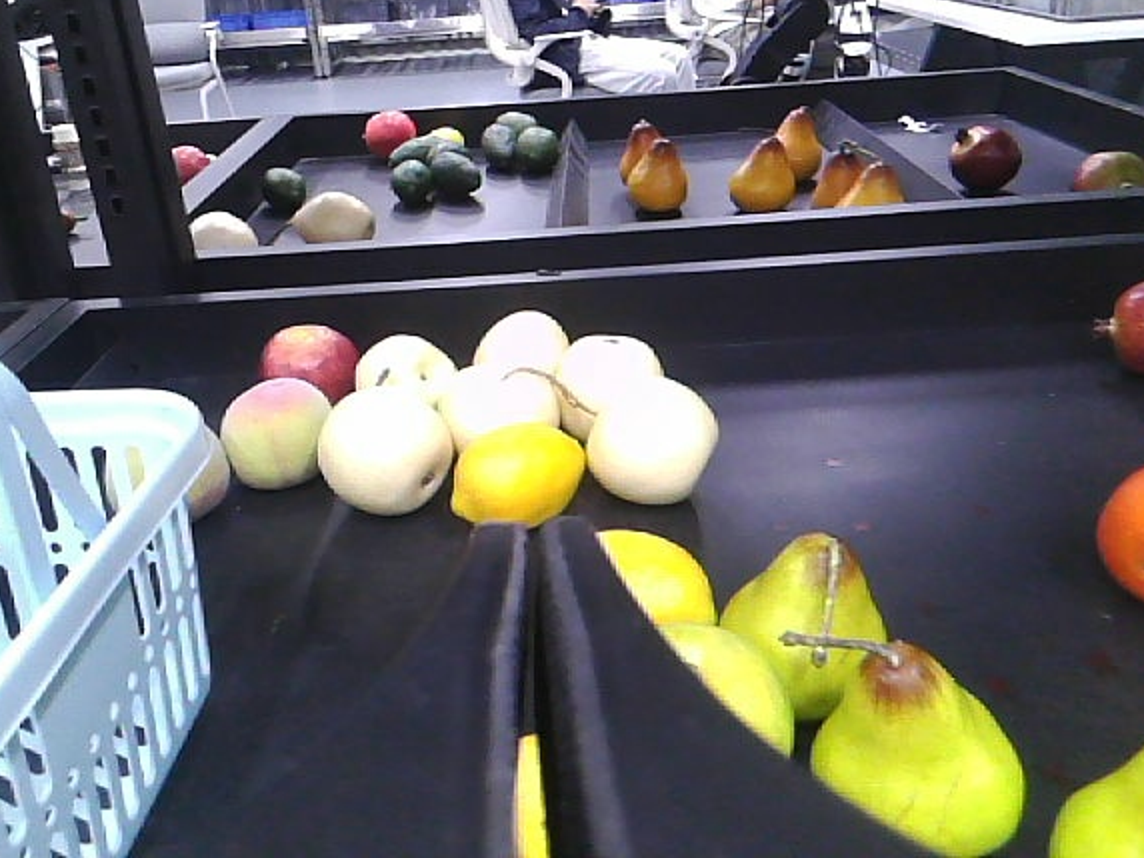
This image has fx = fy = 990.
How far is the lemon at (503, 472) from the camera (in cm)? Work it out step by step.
Real span ≈ 7.8 cm
Endpoints: (455, 471), (581, 475)
Span in the image = √((581 - 455)² + (475 - 471)²) = 126 px
Depth = focal length × real span / span in the image = 990 × 7.8 / 126 = 61.3 cm
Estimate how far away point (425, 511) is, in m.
0.65
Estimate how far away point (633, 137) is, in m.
1.27
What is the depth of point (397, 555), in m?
0.61
